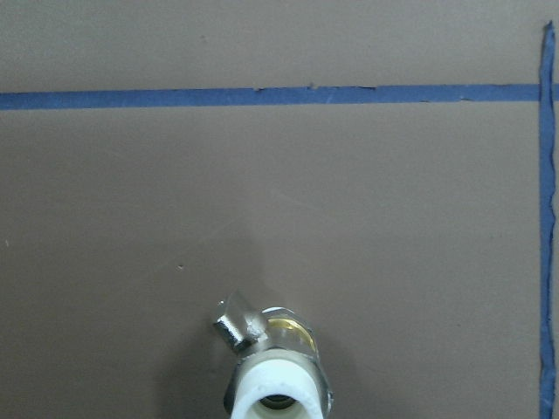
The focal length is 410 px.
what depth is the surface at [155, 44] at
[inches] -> 9.2in from the camera.
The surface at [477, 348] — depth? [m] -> Approximately 0.238m.
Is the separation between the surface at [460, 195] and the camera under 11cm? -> no
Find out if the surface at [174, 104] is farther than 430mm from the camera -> no
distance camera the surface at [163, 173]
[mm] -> The camera is 236mm from the surface at [163, 173].
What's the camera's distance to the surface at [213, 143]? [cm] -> Around 23.5cm.
